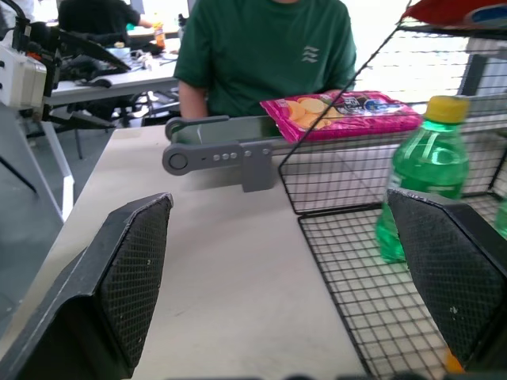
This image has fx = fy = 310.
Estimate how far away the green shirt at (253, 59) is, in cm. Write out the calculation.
Physical span ≈ 52.5 cm
Edge pixels: (177, 59), (355, 59)
Span in pixels = 355 − 177 = 178 px
Depth = focal length × physical span / span in pixels = 310 × 52.5 / 178 = 91.4 cm
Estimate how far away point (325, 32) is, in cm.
86.0
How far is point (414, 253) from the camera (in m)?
0.087
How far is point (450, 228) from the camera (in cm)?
7.1
